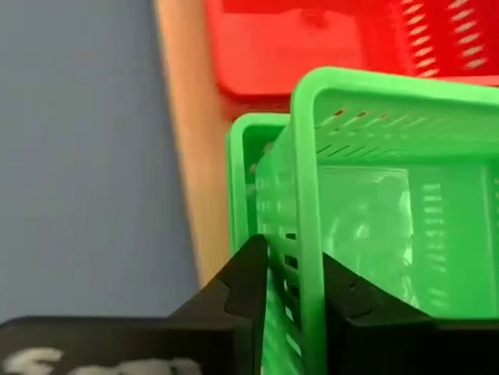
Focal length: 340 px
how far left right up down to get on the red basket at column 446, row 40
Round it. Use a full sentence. For the TCP to aim directly at the red basket at column 446, row 40, the required in-plane correction is 4 in right and 3 in up.
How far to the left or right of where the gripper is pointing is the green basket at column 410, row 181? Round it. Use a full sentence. Centering the tool tip on the green basket at column 410, row 181 calls for a sideways translation of 3 in right.
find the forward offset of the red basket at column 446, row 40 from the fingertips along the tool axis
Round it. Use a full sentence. The remaining forward travel before the fingers are even with the red basket at column 446, row 40 is 5 in.
